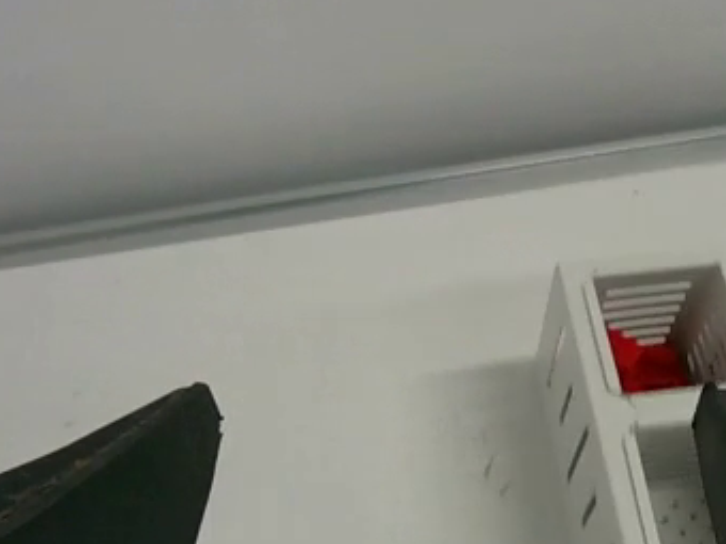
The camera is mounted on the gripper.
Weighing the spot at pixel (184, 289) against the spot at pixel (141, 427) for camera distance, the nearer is the spot at pixel (141, 427).
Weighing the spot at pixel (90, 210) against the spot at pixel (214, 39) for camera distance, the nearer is the spot at pixel (214, 39).
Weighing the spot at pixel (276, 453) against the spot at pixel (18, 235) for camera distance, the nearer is the spot at pixel (276, 453).
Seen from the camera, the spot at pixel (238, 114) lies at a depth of 0.616 metres.
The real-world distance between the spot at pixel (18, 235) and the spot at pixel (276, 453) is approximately 0.277 metres.
